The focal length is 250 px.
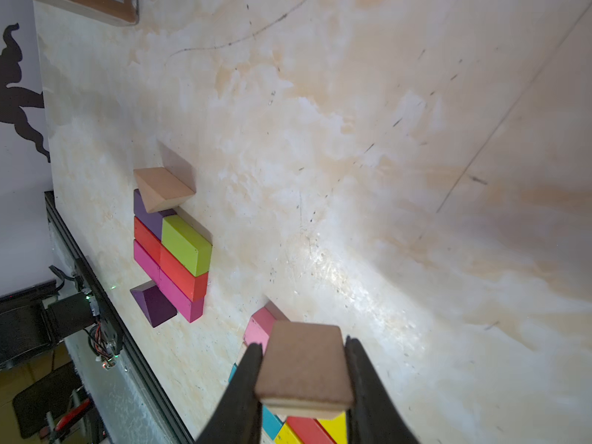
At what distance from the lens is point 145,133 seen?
0.263 metres

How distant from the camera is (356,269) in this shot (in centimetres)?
15.4

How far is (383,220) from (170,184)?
193 millimetres

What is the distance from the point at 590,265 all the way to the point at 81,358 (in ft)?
3.334

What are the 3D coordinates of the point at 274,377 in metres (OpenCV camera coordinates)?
(-0.006, 0.042, 0.074)

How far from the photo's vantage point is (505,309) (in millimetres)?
114

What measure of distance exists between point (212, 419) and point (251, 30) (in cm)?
18.8

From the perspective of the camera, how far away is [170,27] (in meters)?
0.205

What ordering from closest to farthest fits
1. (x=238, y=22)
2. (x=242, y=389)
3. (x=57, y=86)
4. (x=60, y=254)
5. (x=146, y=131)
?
(x=242, y=389) → (x=238, y=22) → (x=146, y=131) → (x=57, y=86) → (x=60, y=254)

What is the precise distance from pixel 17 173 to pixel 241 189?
0.683 m

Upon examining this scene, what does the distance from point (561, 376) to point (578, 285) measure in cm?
4.0

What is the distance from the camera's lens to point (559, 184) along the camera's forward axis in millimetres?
94

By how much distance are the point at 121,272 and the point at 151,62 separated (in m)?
0.304

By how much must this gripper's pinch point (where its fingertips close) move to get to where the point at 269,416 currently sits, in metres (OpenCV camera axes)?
(-0.024, 0.102, 0.115)

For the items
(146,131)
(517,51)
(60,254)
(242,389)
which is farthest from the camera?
(60,254)

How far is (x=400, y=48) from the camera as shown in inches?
4.47

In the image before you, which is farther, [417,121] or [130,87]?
[130,87]

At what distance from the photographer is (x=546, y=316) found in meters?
0.106

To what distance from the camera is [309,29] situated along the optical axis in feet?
0.449

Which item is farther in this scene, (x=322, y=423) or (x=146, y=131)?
(x=146, y=131)

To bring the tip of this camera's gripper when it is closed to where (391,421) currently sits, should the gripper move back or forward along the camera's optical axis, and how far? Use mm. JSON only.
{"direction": "back", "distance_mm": 36}

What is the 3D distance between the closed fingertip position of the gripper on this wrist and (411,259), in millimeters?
76

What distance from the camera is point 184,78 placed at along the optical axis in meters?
0.208

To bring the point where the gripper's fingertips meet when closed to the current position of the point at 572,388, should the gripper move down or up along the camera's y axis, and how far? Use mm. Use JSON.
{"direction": "down", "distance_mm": 19}

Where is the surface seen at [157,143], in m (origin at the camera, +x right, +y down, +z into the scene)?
(-0.141, -0.075, 0.254)

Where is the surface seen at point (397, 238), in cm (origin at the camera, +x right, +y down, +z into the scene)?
(5.5, 0.8, 13.5)

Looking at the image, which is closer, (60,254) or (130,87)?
(130,87)
